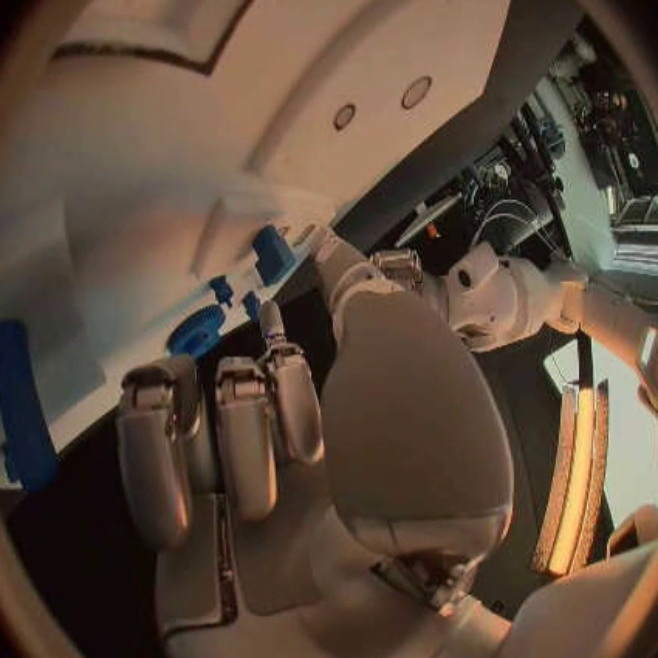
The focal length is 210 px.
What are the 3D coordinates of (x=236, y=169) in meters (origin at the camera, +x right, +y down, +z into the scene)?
(-0.040, -0.055, 0.075)

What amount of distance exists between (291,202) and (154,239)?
0.081 metres

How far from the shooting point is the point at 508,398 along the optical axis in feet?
5.146

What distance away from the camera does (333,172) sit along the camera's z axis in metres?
0.123

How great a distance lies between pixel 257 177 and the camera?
0.087 m

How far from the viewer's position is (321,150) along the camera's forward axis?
95mm

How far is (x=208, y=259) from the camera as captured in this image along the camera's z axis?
104 millimetres

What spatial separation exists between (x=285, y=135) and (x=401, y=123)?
0.090 metres

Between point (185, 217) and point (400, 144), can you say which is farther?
point (400, 144)

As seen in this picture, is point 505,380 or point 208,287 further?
point 505,380

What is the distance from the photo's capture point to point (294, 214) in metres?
0.137

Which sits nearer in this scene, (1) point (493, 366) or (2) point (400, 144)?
(2) point (400, 144)

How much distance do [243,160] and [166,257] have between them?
5.4 centimetres

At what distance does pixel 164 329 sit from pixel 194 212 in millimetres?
103

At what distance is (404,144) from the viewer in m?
0.146

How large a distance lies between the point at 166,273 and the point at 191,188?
4.7 centimetres

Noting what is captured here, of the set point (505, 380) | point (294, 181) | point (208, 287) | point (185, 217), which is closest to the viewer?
point (185, 217)

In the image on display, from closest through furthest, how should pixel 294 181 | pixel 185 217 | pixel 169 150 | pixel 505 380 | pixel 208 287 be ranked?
1. pixel 169 150
2. pixel 185 217
3. pixel 294 181
4. pixel 208 287
5. pixel 505 380

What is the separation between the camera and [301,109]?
2.56 inches

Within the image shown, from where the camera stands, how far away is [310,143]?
8.5 centimetres

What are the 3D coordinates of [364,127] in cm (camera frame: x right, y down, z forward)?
(2.0, -9.1, 9.7)

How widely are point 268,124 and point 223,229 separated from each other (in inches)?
1.88

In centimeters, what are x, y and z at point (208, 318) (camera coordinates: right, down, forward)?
(-10.5, -0.8, 16.5)
